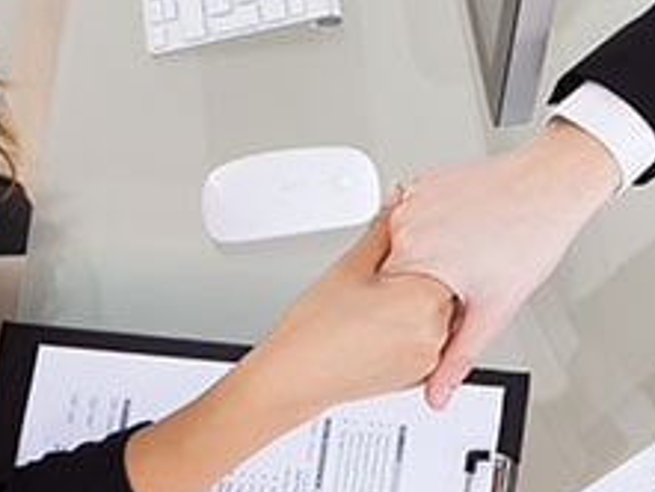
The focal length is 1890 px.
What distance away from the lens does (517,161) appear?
1230 millimetres

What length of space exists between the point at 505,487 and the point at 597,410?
12 centimetres

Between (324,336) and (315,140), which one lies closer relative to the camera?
(324,336)

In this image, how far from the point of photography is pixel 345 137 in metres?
1.42

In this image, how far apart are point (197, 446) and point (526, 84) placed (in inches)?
14.0

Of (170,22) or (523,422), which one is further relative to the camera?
(170,22)

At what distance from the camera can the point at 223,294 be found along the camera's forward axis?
1354 millimetres

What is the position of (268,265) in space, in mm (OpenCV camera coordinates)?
(-42, 14, 1361)

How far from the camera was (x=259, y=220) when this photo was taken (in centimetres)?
135

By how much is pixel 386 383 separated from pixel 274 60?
38 centimetres

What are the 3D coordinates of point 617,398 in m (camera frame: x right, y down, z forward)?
(0.20, 0.10, 1.29)

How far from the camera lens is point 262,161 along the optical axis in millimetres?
1367

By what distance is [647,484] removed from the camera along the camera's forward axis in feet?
3.86

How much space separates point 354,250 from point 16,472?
0.26 meters

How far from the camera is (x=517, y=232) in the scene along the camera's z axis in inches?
47.3

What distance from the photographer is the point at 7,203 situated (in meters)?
1.49

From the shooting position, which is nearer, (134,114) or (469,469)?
(469,469)

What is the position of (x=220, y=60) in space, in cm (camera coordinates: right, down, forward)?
(-8, -14, 145)

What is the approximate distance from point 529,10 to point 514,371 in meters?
0.24

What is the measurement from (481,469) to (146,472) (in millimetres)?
212

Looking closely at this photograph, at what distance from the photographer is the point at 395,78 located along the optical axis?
1434mm
